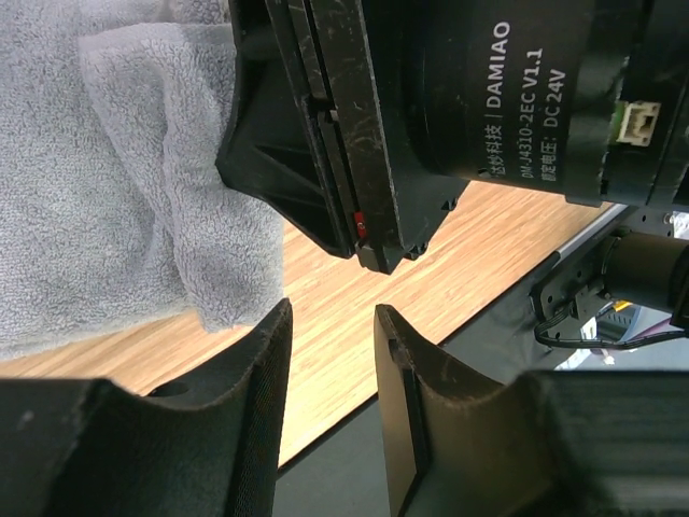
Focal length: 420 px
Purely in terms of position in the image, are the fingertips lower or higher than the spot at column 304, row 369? higher
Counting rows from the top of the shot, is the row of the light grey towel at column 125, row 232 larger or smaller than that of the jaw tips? smaller
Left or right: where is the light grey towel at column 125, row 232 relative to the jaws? left
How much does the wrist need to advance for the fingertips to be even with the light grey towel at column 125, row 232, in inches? about 2.2 inches
